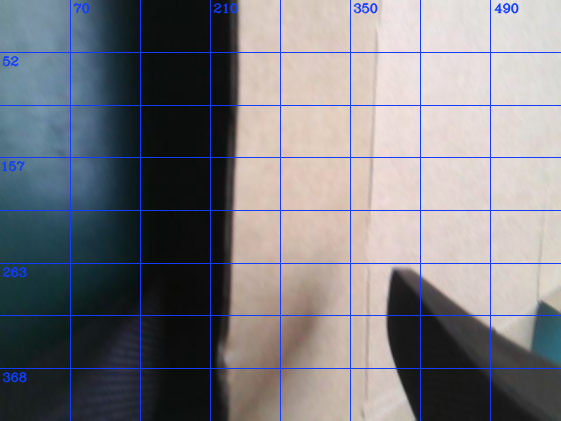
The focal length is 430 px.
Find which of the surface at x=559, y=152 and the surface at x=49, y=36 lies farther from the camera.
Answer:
The surface at x=559, y=152.
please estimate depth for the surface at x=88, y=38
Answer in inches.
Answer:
3.9 inches.
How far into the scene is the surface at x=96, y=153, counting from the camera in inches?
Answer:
4.1 inches.
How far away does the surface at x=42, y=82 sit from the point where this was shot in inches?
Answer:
3.7 inches.
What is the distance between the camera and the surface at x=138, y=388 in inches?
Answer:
3.7 inches.
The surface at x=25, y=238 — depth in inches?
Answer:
3.8 inches.
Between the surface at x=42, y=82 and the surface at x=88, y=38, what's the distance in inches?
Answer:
0.6 inches.
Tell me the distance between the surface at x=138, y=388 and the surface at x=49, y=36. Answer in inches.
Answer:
3.1 inches.
